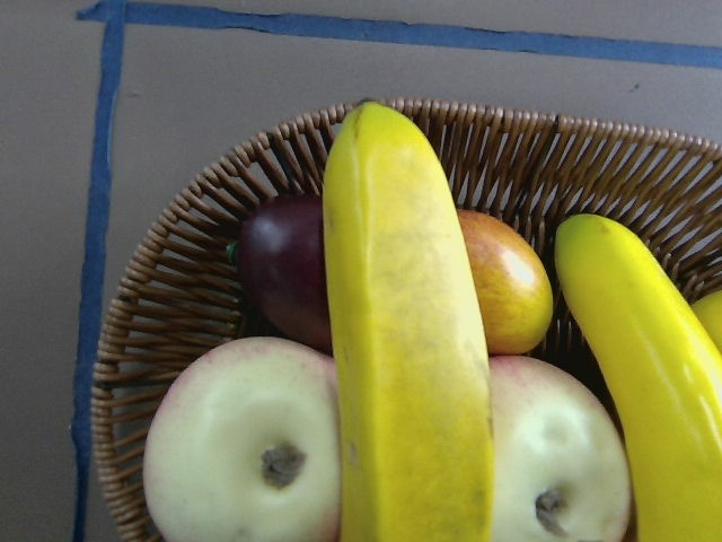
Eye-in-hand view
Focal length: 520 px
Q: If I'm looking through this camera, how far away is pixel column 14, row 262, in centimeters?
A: Roughly 23.4 cm from the viewpoint.
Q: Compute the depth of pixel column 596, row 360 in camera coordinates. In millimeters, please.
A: It's roughly 195 mm from the lens.
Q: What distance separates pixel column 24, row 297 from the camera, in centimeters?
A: I'd say 23.4 cm.
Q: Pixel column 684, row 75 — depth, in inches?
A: 9.7 in or so.
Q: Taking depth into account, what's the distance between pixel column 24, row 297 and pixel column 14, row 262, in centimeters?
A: My estimate is 1.6 cm.
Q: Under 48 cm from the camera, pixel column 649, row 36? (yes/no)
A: Yes.
